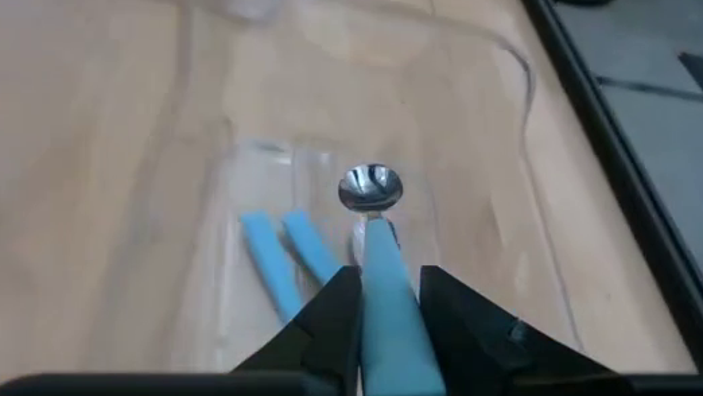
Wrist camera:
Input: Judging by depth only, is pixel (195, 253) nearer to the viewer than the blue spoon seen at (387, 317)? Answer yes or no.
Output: no
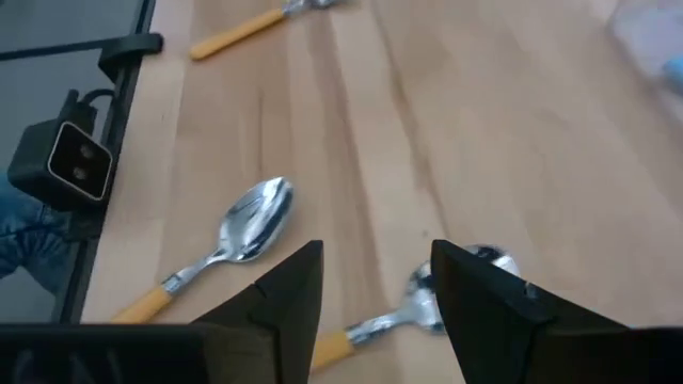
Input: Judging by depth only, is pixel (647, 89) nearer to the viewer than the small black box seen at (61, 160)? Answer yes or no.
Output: no
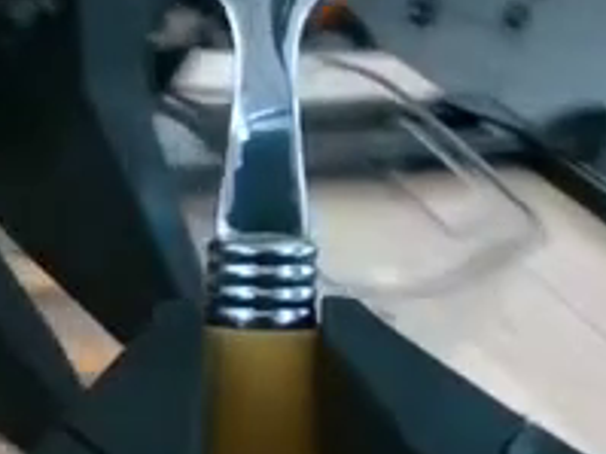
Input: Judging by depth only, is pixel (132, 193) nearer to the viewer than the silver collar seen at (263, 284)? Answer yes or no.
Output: no
